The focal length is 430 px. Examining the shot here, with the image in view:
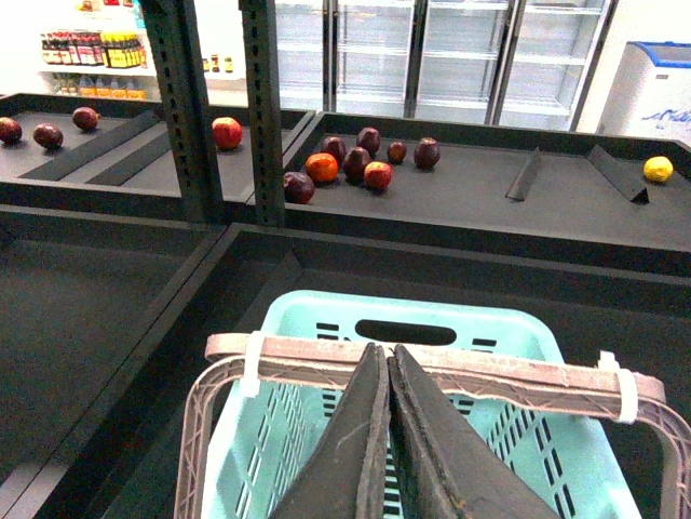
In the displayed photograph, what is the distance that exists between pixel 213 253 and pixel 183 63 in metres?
0.314

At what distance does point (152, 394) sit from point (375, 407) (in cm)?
56.7

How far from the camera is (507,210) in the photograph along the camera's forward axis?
1.078m

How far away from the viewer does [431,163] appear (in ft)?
4.218

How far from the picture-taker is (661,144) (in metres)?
1.364

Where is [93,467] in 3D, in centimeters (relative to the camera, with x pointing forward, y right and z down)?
(46.1, -27.2, 21.9)

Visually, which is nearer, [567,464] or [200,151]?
[567,464]

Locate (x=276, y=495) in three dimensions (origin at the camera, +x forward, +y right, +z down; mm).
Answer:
(399, -63, 214)

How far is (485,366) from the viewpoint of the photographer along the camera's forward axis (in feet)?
0.765

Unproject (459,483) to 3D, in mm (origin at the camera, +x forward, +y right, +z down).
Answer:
(61, 16, 31)

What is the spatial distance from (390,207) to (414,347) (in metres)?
0.872

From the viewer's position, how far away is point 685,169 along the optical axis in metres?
1.297

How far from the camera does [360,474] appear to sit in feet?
0.209

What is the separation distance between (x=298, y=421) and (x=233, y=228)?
1.458ft

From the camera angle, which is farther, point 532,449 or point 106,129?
point 106,129

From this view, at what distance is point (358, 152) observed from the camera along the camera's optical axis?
1.190m

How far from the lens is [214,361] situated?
26.4 centimetres

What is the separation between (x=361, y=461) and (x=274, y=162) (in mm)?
738

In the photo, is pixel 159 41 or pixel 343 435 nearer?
pixel 343 435

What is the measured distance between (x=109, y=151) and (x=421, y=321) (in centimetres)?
135.4

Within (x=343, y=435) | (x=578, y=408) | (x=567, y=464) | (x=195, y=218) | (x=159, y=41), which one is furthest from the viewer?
(x=195, y=218)

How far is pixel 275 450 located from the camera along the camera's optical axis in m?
0.400

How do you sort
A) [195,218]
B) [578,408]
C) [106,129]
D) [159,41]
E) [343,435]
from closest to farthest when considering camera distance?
[343,435] → [578,408] → [159,41] → [195,218] → [106,129]
